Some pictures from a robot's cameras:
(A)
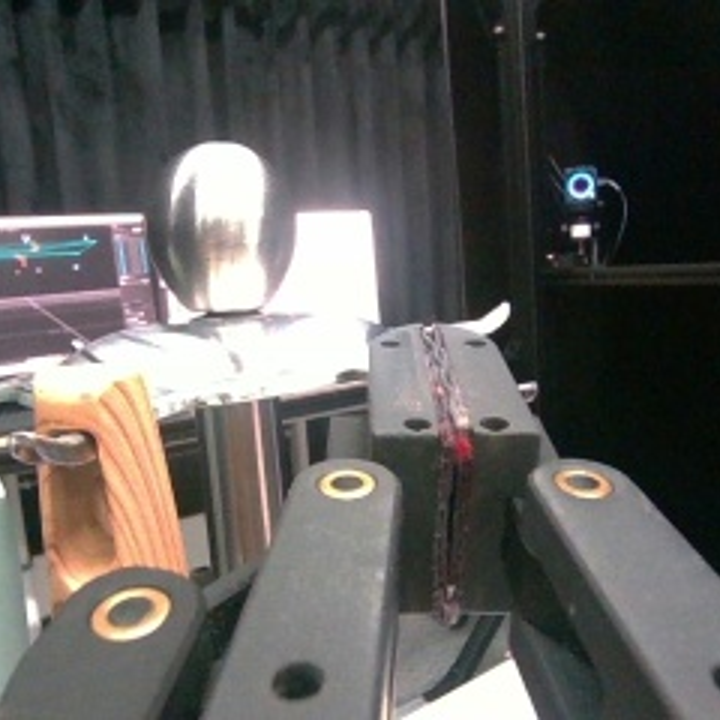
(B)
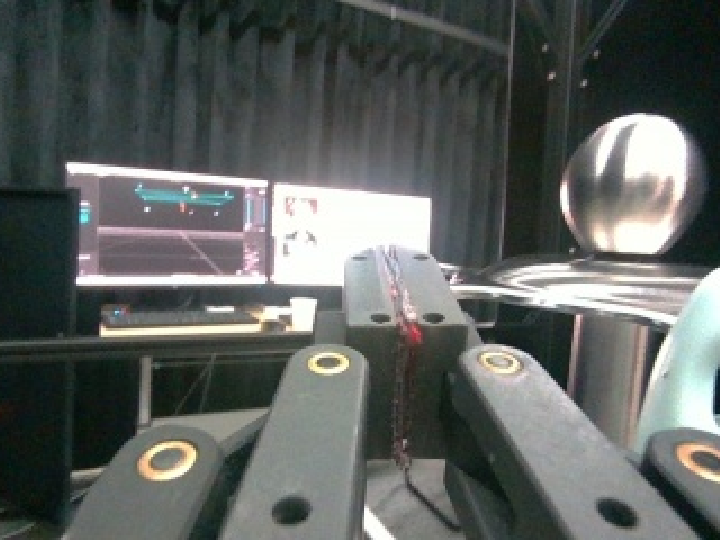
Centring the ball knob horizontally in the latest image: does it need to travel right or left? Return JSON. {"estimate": "left"}
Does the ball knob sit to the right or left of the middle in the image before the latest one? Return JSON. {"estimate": "left"}
